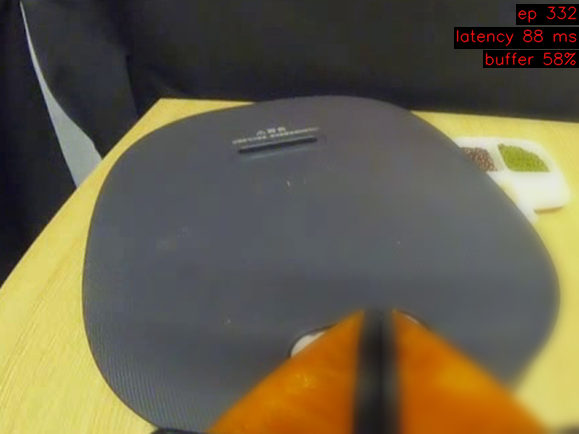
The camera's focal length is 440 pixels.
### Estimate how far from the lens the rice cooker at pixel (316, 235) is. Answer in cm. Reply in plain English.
Seen from the camera, the rice cooker at pixel (316, 235) lies at a depth of 20.4 centimeters.

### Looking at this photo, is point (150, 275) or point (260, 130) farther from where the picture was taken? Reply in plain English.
Of point (150, 275) and point (260, 130), the camera is farther from point (260, 130).

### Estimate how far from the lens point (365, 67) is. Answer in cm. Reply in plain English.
The z-distance from the camera to point (365, 67) is 67.3 centimeters.

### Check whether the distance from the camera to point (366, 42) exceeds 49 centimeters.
Yes.

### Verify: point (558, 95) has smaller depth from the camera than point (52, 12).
Yes.

